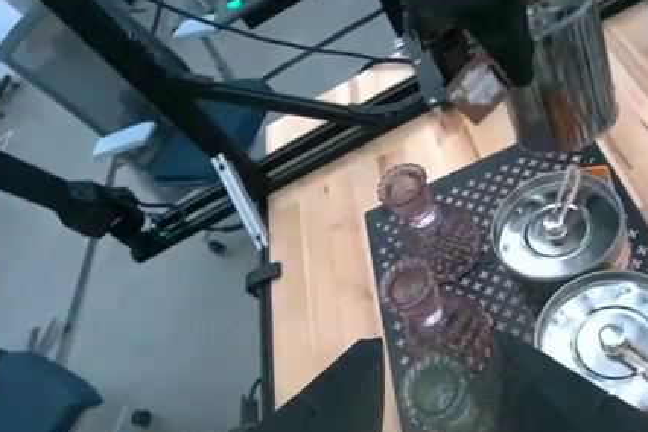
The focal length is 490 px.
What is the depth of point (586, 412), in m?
0.07
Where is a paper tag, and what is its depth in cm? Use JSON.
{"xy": [479, 88], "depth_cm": 33.0}
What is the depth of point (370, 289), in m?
0.62
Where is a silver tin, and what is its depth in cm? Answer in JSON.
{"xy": [625, 303], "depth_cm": 25.1}
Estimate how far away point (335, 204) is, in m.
0.73
